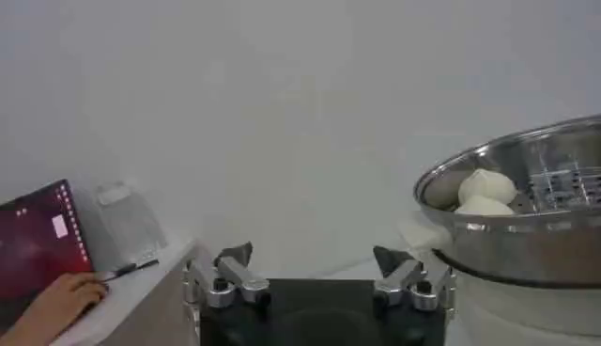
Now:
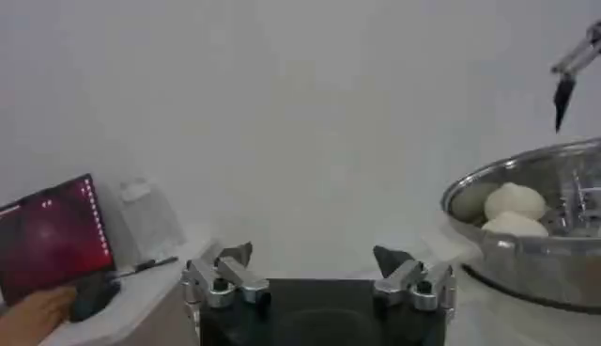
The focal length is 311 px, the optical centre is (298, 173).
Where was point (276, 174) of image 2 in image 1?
[256, 172]
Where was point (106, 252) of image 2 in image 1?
[85, 258]
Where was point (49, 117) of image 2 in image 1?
[19, 122]
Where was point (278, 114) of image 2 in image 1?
[255, 111]
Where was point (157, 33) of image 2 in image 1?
[129, 33]
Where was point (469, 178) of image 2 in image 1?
[441, 166]
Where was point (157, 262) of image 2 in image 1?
[138, 266]
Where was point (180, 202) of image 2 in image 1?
[161, 204]
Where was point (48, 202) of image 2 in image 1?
[23, 211]
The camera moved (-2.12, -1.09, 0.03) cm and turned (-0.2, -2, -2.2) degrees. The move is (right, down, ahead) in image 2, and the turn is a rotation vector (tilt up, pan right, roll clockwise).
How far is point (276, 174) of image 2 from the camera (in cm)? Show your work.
Match in image 1: (256, 172)
Lens distortion: small
Without the rotation = (256, 172) rotated by (0.2, 2, 2.2) degrees = (267, 170)
Shift in x = 267 - 276 = -9 px, too small to triangulate
Estimated depth: about 75.2 cm
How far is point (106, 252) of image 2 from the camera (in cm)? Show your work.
Match in image 1: (85, 258)
Lens distortion: small
Without the rotation = (85, 258) rotated by (0.2, 2, 2.2) degrees = (98, 247)
Shift in x = 98 - 106 = -8 px, too small to triangulate
Estimated depth: about 78.3 cm
